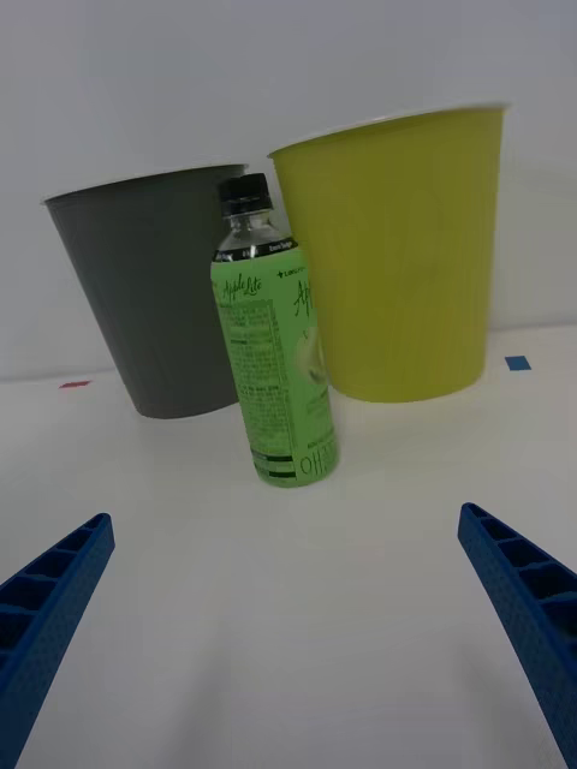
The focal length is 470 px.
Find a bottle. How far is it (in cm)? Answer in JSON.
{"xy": [261, 290], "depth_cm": 28.0}
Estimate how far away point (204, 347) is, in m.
0.460
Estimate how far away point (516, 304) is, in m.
0.549
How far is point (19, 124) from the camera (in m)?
0.545
